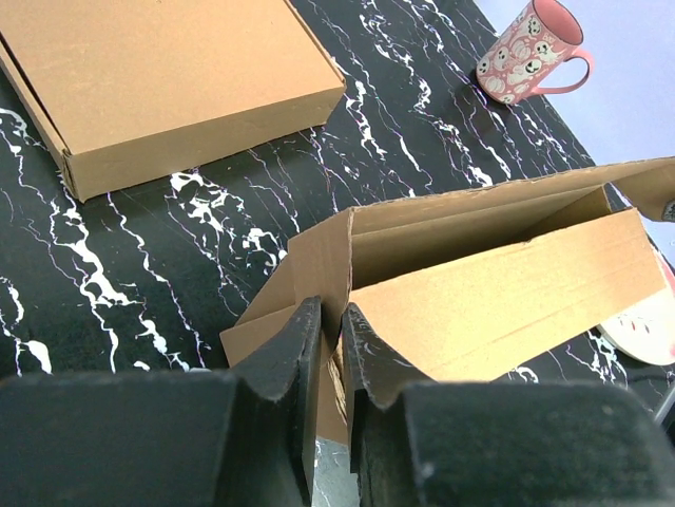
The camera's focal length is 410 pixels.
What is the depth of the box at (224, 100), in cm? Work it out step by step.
True span ≈ 26.6 cm
Edge pixels: (22, 100), (339, 100)
Span in the image = 339 - 22 = 317 px
Depth = focal length × true span / span in the image = 410 × 26.6 / 317 = 34.4 cm
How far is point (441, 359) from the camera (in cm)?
18.0
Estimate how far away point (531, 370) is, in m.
0.440
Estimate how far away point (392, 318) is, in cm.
17.5
